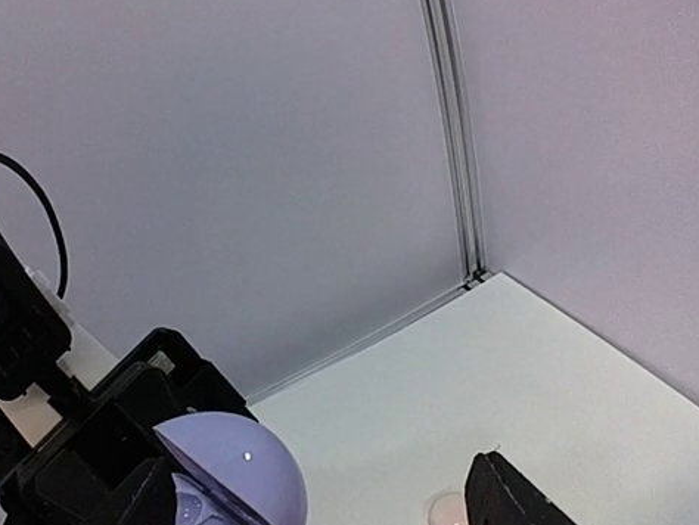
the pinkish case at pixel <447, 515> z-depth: 0.49 meters
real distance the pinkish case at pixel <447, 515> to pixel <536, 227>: 0.40 meters
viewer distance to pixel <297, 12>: 0.56 meters
